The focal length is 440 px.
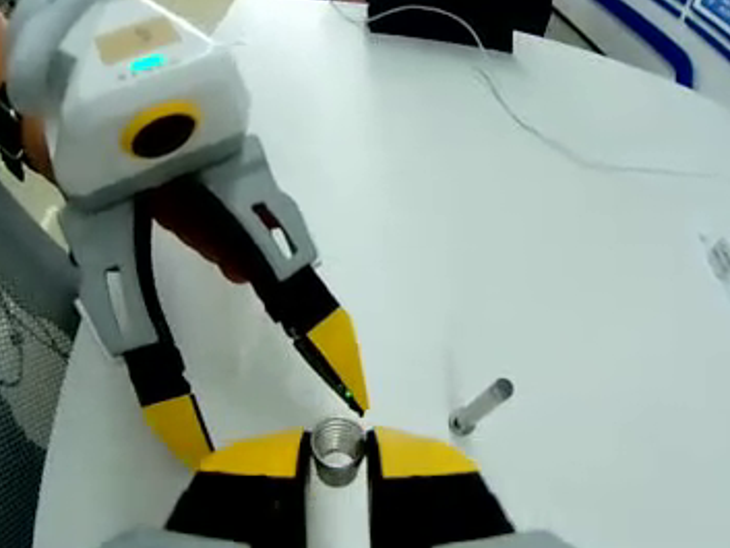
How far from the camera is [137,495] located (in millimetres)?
190

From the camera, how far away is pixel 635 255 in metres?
0.361

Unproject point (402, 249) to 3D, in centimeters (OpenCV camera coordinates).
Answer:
(2.8, -1.8, 32.1)

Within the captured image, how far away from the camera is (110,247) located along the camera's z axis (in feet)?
0.485

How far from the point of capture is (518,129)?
449 millimetres

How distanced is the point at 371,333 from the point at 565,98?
1.535 feet

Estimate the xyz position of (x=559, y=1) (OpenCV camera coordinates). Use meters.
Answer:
(1.884, -2.486, 3.206)

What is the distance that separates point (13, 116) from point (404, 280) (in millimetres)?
263

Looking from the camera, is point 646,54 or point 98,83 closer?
point 98,83

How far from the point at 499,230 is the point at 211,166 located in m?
0.251

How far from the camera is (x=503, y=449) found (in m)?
0.241

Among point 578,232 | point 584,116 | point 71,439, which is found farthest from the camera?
point 584,116

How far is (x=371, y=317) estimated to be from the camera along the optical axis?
0.282 meters

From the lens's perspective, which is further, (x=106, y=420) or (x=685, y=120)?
(x=685, y=120)

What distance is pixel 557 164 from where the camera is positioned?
42.3 cm

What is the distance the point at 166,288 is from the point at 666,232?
1.574ft

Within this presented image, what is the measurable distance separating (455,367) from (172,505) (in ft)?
0.613

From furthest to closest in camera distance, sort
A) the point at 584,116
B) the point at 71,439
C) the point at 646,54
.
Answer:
1. the point at 646,54
2. the point at 584,116
3. the point at 71,439

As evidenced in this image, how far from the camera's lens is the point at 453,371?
10.57 inches

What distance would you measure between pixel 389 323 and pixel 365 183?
0.132 meters

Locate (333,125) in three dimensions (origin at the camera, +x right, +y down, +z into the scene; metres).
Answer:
(-0.029, -0.142, 0.398)

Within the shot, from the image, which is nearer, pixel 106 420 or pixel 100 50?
pixel 100 50

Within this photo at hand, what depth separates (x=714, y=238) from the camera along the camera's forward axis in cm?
40.4
